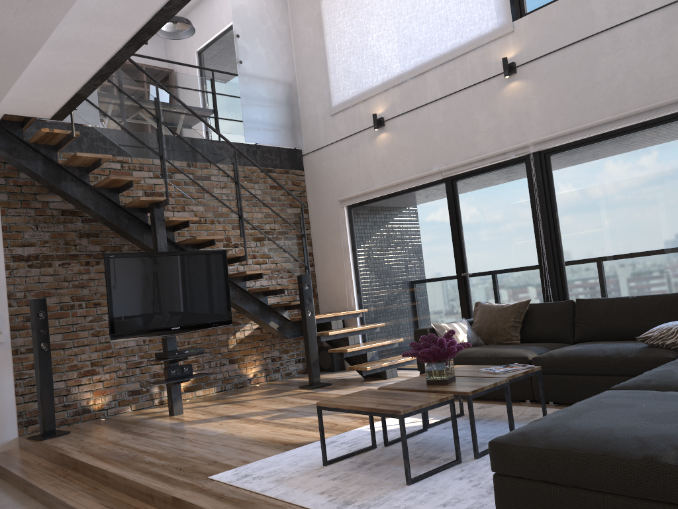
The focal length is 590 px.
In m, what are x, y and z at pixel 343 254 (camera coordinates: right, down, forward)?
(0.06, -0.11, 7.39)

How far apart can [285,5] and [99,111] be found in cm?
379

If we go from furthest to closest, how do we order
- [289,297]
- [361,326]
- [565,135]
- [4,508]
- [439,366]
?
[289,297], [361,326], [565,135], [4,508], [439,366]

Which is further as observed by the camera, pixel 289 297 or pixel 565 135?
pixel 289 297

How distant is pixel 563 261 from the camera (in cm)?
534

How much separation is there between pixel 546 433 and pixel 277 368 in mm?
5426

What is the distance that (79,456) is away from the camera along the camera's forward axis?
4209 mm

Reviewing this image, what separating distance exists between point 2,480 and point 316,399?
2608 millimetres

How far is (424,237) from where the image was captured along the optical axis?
21.4 ft

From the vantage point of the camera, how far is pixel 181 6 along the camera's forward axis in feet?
11.0

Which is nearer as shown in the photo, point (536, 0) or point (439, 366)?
point (439, 366)

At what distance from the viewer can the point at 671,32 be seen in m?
4.53

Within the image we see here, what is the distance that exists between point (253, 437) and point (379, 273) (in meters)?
3.26

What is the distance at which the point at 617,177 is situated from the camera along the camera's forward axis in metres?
4.96

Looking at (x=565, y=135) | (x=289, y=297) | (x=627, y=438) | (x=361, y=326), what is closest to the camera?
(x=627, y=438)

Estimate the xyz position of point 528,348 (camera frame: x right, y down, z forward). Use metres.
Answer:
(1.44, 0.65, 4.46)

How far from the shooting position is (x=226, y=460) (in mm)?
3611

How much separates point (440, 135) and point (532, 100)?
1068 millimetres

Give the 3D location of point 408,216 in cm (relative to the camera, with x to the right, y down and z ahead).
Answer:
(79, -53, 667)

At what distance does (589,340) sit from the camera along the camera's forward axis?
4551 mm

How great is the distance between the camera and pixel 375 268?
7091 millimetres

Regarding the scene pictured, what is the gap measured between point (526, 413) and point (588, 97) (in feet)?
9.18

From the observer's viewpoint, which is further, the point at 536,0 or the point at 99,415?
the point at 99,415
